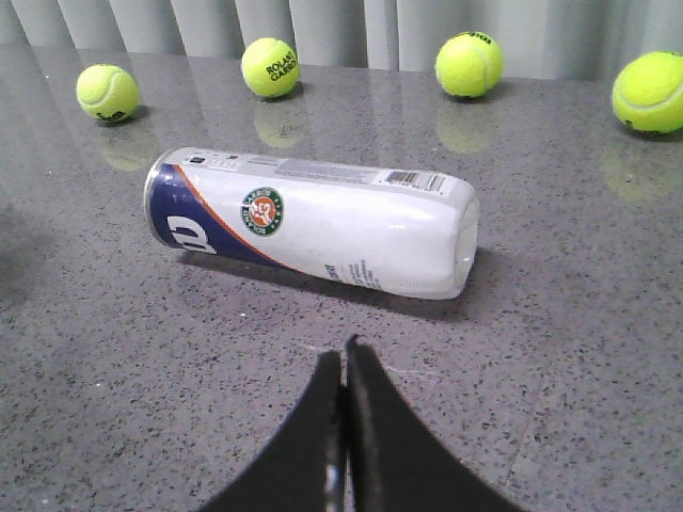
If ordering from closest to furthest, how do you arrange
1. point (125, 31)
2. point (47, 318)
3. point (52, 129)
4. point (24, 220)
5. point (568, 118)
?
1. point (47, 318)
2. point (24, 220)
3. point (568, 118)
4. point (52, 129)
5. point (125, 31)

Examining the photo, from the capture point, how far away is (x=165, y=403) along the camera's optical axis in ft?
0.905

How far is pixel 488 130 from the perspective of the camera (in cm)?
49.8

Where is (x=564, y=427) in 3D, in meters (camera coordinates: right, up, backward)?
(0.102, -0.083, -0.239)

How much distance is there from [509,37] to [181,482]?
551mm

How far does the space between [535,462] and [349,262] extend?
133mm

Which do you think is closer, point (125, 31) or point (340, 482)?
point (340, 482)

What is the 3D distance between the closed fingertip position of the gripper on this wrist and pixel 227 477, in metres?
0.151

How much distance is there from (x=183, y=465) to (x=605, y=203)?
32.3 cm

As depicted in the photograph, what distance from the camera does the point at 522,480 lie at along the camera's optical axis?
0.222m

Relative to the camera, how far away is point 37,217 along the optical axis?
455 mm

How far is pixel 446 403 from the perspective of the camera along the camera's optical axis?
0.256 meters

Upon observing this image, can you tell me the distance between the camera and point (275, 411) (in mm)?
264

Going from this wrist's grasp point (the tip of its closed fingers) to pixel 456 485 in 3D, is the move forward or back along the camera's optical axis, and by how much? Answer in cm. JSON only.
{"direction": "back", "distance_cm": 5.1}

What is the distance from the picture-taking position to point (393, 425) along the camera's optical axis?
0.081 m

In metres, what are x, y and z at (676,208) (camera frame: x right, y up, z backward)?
(0.232, 0.024, -0.365)

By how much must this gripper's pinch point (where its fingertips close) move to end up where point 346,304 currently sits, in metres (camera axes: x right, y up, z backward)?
(0.002, -0.005, -0.206)

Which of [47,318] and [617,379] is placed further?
[47,318]

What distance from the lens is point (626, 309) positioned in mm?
293

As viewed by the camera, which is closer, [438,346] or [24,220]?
[438,346]

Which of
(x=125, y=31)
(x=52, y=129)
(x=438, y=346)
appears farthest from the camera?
(x=125, y=31)

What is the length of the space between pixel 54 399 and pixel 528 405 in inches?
9.70

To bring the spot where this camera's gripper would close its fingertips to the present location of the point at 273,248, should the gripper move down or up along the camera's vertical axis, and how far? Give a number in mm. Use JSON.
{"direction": "up", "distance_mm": 29}

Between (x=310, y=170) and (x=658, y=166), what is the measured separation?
282mm

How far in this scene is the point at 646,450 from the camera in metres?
0.226

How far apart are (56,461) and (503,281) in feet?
0.853

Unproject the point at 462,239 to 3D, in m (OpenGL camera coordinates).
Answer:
(0.067, 0.002, -0.284)
